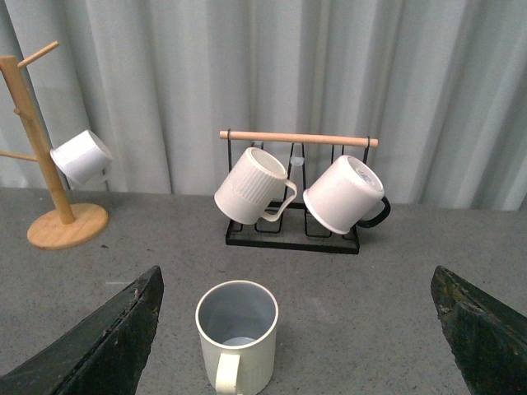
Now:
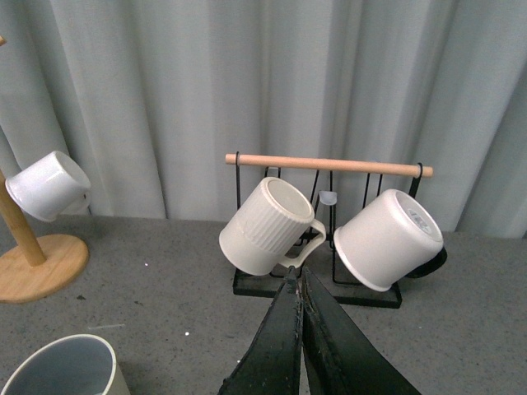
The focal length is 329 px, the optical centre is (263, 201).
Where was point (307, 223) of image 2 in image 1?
[281, 179]
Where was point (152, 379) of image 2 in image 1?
[162, 296]
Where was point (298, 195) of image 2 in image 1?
[275, 161]
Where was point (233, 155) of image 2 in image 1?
[225, 132]
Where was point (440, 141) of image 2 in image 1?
[395, 127]
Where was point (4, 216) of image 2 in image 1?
[46, 180]
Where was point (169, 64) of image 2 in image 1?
[176, 64]
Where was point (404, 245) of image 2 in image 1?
[354, 194]
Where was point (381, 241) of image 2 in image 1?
[336, 191]
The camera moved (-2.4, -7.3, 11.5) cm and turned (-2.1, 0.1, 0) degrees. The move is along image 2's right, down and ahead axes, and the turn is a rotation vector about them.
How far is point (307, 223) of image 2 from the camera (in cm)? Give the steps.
Same point in image 1: (281, 179)
Lens distortion: small
With the camera's turn undone = (281, 179) rotated by (2.1, -0.1, 0) degrees = (280, 167)
Parallax in y = 167 - 223 = -56 px
Pixels from centre = 167 - 201 = -34 px
Depth = (focal length * move down - pixels from centre * move ahead) / parallax = (329 * (-7.3) - (-34) * 11.5) / (-56) = (-2401.7 - (-391)) / (-56) = -2010.7 / (-56) = 35.9 cm
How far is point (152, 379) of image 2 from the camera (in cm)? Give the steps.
Same point in image 1: (162, 296)
Lens distortion: small
With the camera's turn undone = (162, 296) rotated by (2.1, -0.1, 0) degrees = (162, 283)
Parallax in y = 283 - 379 = -96 px
Pixels from centre = 283 - 201 = 82 px
Depth = (focal length * move down - pixels from centre * move ahead) / parallax = (329 * (-7.3) - 82 * 11.5) / (-96) = (-2401.7 - 943) / (-96) = -3344.7 / (-96) = 34.8 cm
